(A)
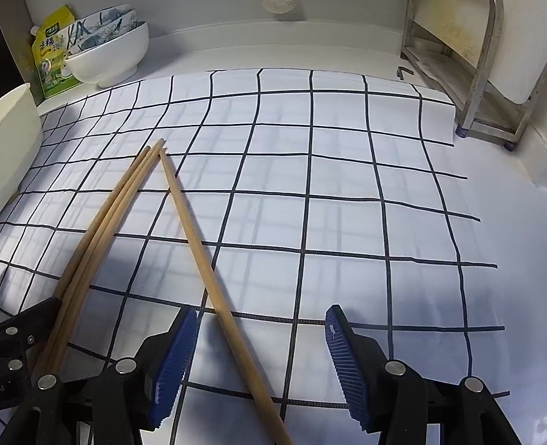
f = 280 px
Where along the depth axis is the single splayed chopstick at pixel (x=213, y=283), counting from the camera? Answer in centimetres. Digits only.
13.9
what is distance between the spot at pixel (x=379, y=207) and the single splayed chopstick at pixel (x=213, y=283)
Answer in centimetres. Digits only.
10.7
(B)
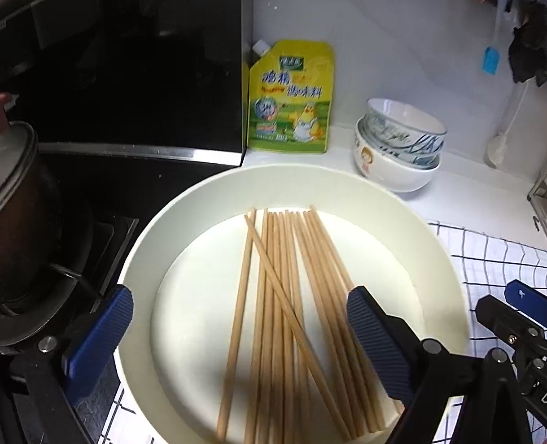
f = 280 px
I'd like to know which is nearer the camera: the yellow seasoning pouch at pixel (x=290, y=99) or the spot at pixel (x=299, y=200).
spot at pixel (x=299, y=200)
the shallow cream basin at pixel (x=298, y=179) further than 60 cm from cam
no
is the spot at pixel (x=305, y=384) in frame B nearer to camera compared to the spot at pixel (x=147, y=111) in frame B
yes
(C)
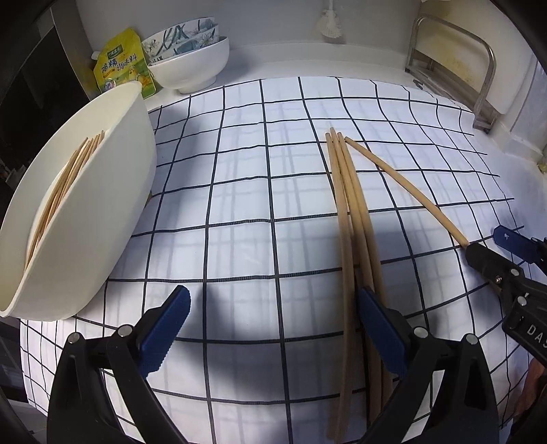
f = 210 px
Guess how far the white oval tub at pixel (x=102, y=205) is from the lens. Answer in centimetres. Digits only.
9.6
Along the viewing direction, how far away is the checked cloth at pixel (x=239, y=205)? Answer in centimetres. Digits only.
15.0
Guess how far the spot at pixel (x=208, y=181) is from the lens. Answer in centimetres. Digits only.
16.4
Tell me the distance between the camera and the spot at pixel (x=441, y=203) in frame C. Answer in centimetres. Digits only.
13.7
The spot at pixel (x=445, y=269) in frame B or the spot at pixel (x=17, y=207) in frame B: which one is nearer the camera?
spot at pixel (x=17, y=207) in frame B
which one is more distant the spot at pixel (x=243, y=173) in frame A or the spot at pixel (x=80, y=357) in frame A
spot at pixel (x=243, y=173) in frame A
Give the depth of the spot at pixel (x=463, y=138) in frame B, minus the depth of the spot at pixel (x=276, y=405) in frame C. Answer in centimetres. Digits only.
31.0
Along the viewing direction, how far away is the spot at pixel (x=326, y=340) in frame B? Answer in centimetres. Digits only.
22.2
